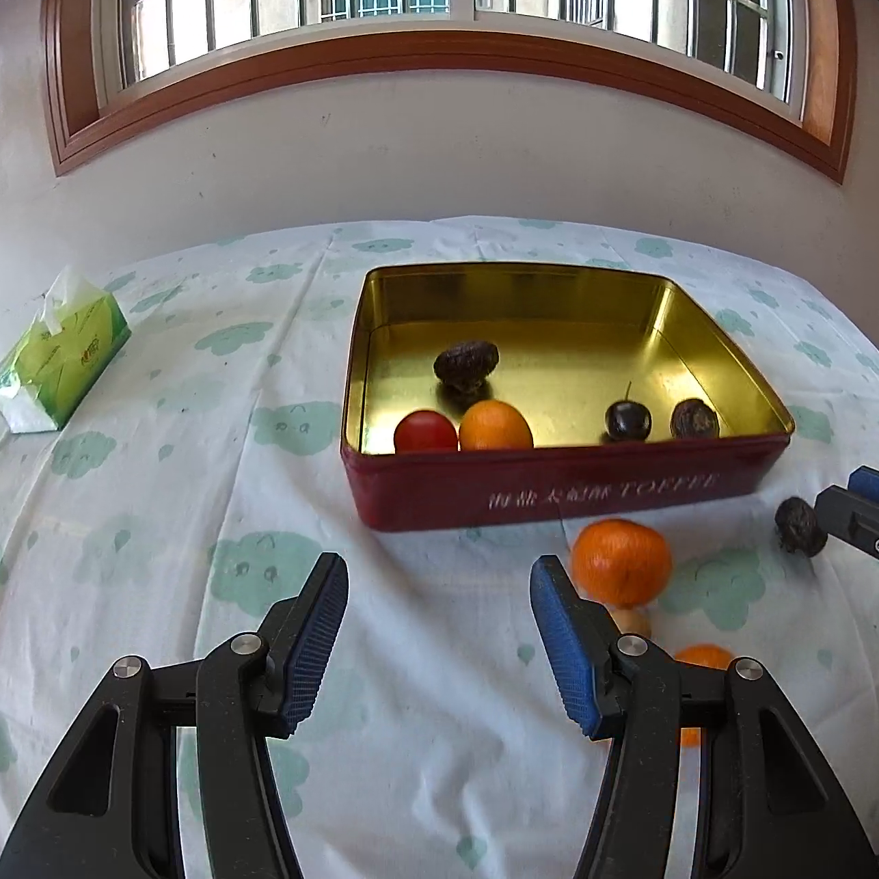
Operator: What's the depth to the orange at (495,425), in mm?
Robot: roughly 192 mm
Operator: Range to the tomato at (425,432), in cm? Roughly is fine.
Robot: roughly 20 cm
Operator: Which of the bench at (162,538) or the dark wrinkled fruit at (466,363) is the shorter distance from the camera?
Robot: the bench
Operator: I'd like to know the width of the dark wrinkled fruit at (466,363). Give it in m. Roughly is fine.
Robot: roughly 0.04 m
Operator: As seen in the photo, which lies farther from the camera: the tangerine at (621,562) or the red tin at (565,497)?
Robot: the red tin
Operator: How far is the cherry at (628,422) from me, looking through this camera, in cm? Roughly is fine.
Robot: roughly 21 cm
